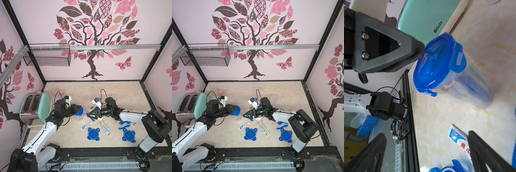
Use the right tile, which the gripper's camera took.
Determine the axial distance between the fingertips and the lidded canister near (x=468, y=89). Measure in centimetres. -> 6.8
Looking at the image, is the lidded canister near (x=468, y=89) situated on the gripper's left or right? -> right
